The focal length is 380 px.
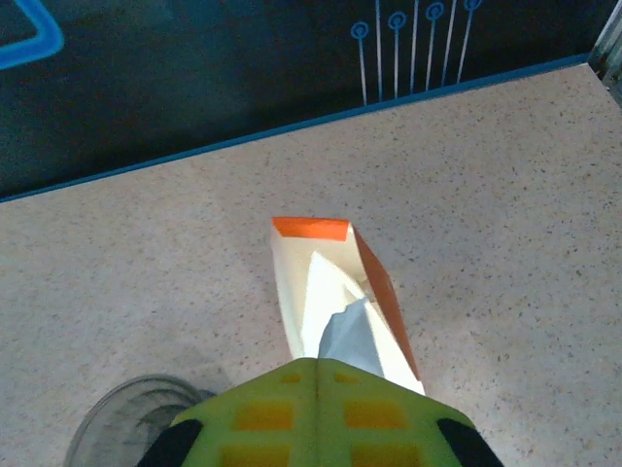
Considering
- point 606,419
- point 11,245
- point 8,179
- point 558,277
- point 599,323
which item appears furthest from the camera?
point 8,179

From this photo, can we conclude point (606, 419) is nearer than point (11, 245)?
Yes

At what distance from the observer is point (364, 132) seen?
0.42 meters

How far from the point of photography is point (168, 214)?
41.7cm

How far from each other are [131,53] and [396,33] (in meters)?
0.26

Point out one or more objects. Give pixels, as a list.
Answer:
- open box [309, 255]
- paper filter [345, 336]

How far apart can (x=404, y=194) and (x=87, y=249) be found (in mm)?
345

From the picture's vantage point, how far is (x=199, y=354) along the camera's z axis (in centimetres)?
34.0

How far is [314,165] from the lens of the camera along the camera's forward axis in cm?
41.3

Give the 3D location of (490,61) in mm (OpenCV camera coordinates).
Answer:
(203, -200, 430)

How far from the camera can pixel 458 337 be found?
0.31 m

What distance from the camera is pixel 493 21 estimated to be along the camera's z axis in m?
0.39

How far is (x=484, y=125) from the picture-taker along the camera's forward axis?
399 mm

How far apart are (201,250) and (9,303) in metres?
0.22

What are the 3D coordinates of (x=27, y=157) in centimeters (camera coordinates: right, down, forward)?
(-34.0, -9.6, 45.0)

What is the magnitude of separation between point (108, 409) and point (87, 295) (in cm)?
17.7

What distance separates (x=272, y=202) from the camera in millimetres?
400

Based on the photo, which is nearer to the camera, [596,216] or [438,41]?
[596,216]
